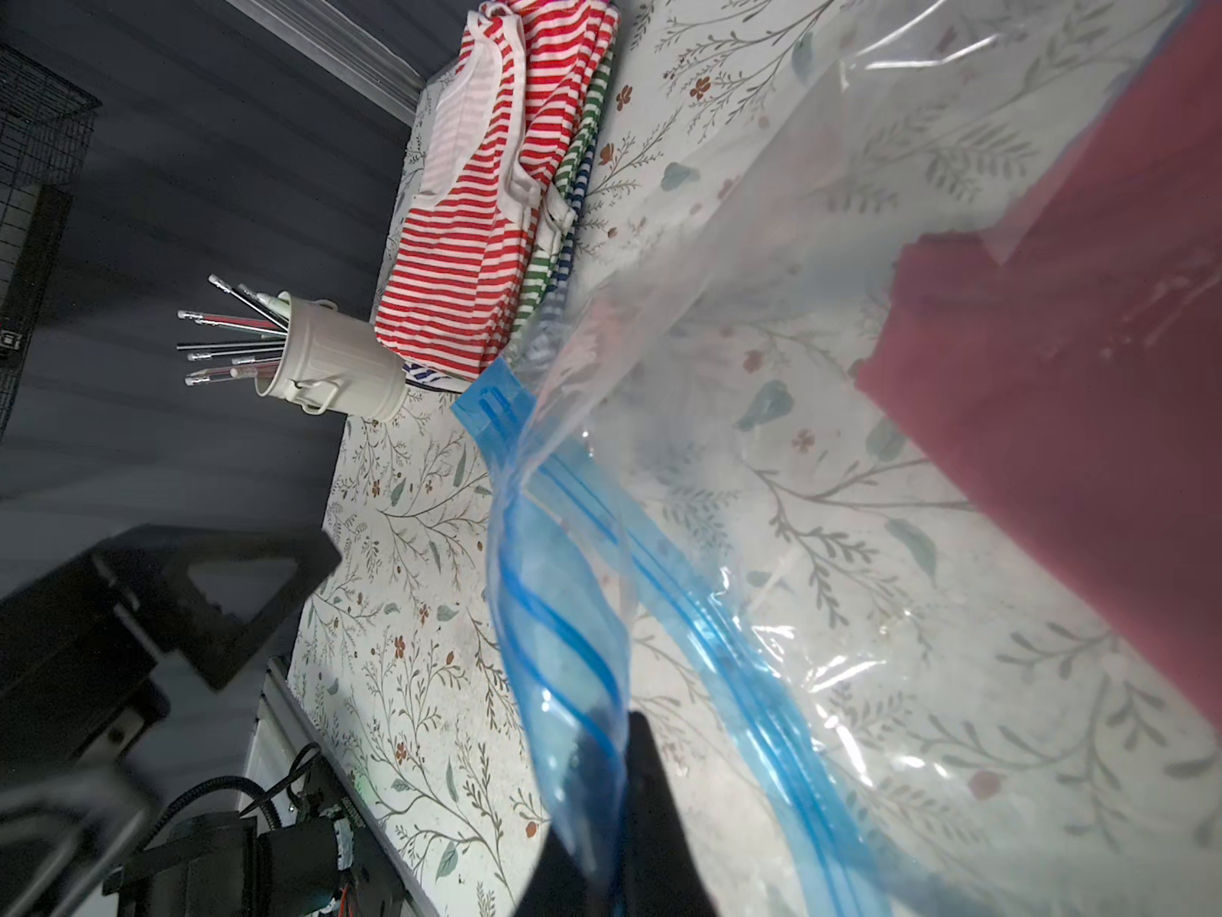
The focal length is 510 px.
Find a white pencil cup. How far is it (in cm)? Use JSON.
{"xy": [341, 371], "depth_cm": 47.2}
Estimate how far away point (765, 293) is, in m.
0.266
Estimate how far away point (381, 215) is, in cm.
68.5
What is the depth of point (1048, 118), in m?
0.196
